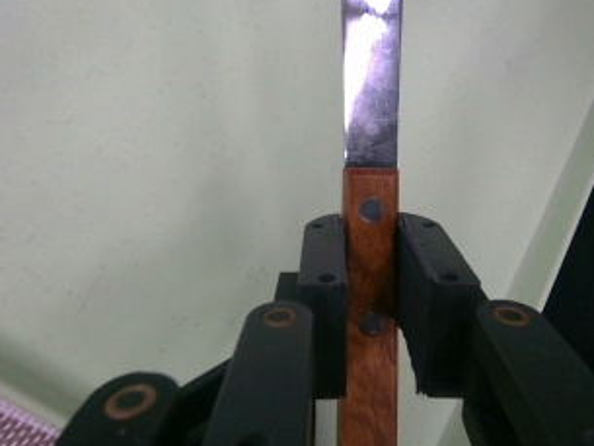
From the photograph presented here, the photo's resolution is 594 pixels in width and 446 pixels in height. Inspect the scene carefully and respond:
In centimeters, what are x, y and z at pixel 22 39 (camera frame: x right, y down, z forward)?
(-8.1, -5.4, 13.2)

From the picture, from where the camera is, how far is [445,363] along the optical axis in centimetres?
6.7

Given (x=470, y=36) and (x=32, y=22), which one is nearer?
(x=32, y=22)

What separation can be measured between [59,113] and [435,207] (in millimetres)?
137

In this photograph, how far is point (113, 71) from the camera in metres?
0.139

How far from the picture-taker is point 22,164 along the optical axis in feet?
0.417

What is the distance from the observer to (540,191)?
192mm

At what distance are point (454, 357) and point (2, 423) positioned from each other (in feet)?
0.391

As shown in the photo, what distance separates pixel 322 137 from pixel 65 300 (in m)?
0.099

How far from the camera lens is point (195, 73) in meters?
0.147

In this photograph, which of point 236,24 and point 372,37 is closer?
point 372,37

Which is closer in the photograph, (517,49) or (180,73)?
(180,73)

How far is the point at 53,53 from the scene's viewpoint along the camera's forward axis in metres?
0.134

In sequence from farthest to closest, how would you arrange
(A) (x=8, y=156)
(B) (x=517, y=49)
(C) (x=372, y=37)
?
(B) (x=517, y=49) > (A) (x=8, y=156) > (C) (x=372, y=37)

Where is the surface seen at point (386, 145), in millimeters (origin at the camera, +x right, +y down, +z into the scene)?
(21, -18, 97)

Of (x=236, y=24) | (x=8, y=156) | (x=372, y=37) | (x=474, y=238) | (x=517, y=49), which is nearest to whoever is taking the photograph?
(x=372, y=37)

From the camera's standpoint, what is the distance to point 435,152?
17.6 cm

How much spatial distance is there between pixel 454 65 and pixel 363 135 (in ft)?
0.381

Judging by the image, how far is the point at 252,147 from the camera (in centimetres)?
15.0

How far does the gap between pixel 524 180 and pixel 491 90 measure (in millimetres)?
45

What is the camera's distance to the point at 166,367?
132 mm

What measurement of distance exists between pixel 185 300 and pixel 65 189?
48 millimetres

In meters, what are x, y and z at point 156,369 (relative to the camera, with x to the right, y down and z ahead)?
(-0.042, 0.044, 0.131)
